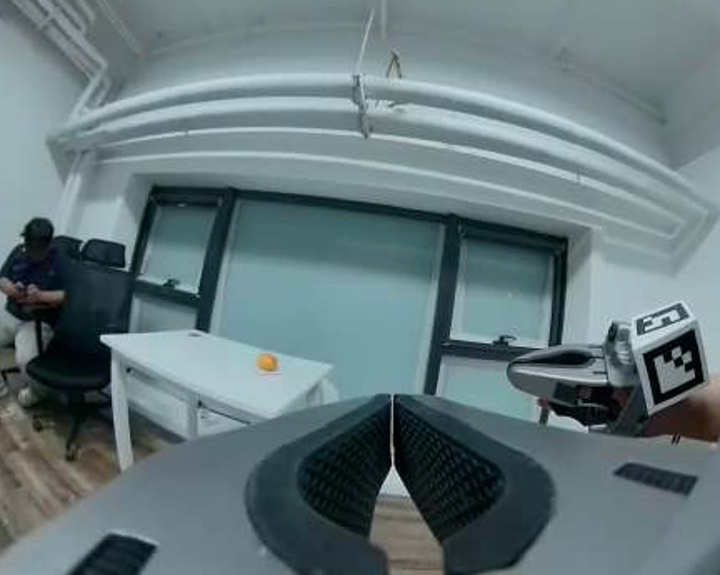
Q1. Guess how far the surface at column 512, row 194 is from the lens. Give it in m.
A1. It's roughly 1.345 m from the lens.

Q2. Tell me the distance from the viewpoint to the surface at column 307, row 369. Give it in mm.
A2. Somewhere near 1188 mm.

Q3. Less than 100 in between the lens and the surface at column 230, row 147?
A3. yes

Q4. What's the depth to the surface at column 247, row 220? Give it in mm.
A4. The camera is 1892 mm from the surface at column 247, row 220.

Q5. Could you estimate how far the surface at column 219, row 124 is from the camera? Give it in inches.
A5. 50.7 in from the camera.

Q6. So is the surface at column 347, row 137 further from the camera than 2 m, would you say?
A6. no

